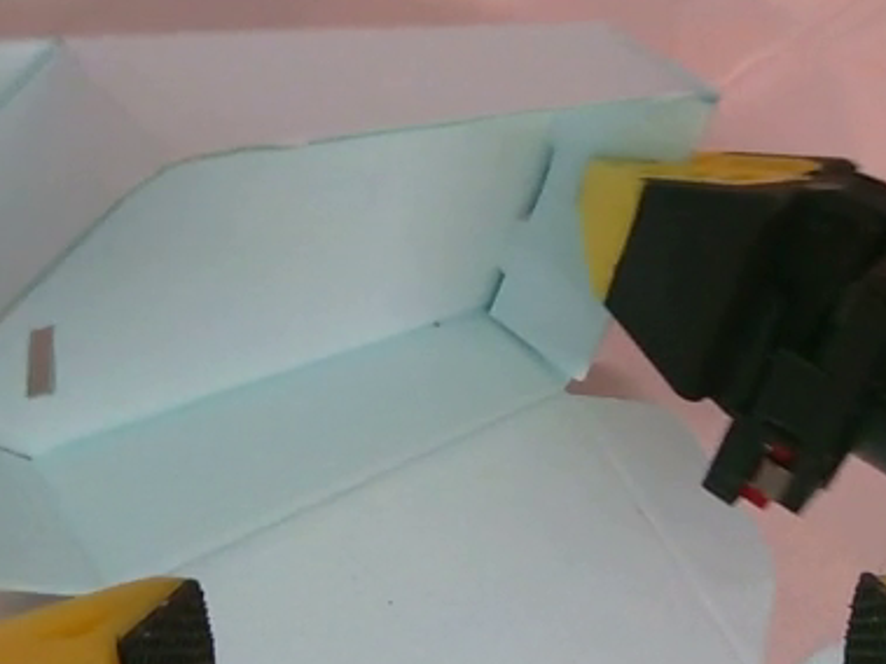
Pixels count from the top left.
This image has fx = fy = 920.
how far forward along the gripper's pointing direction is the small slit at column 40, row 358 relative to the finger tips Estimated 9.7 cm.
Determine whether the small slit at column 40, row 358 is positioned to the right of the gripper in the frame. no
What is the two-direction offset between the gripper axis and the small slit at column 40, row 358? The gripper should go 10.3 cm left and 2.6 cm down.
